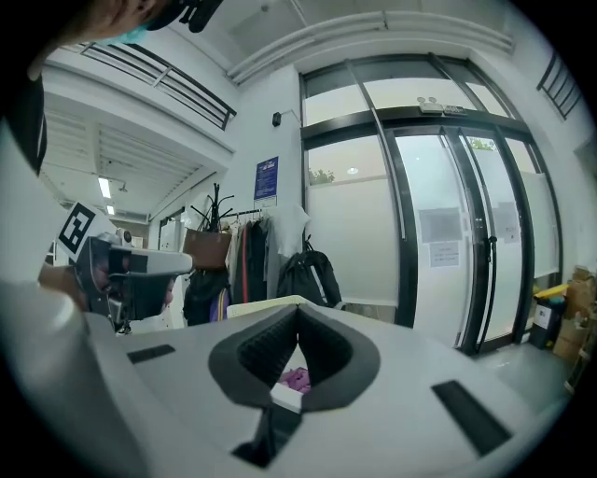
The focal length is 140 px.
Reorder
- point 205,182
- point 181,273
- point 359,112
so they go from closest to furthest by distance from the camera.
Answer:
point 181,273
point 359,112
point 205,182

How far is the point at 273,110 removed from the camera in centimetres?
151.3

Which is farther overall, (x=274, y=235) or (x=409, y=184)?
(x=409, y=184)

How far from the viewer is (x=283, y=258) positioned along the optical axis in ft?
3.362

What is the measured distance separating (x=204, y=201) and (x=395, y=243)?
1.718 meters

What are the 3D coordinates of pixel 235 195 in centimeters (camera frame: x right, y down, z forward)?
(-75.5, -50.5, 160.1)

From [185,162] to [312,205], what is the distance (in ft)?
7.342

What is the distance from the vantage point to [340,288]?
1319 mm

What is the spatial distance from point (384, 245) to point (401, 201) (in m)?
0.425

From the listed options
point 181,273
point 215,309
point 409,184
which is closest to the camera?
point 181,273

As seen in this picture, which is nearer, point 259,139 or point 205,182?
point 259,139

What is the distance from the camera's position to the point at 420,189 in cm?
102.4

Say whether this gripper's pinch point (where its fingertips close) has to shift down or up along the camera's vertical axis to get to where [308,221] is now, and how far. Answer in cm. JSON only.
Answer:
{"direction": "up", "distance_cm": 16.5}

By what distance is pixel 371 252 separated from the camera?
3.971ft

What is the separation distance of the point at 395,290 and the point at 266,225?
125.2 cm

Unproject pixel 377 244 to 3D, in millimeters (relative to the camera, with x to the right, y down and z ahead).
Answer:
(735, 66, 1194)

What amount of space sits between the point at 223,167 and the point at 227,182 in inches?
10.57

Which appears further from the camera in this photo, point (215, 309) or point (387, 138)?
point (387, 138)

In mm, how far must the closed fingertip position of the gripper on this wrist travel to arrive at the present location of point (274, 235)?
850

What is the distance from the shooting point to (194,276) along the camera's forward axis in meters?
0.833

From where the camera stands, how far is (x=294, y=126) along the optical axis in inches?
56.76

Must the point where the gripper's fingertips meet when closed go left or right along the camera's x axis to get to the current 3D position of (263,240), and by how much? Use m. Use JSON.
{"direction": "left", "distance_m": 0.233}

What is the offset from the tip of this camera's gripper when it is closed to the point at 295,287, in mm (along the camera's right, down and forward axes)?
(-6, 245, 704)

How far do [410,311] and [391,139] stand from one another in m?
1.679

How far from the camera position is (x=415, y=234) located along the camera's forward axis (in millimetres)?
1007

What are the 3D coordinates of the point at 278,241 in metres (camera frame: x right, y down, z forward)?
(-0.146, 0.034, 1.073)

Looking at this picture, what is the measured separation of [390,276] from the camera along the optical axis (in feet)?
3.653
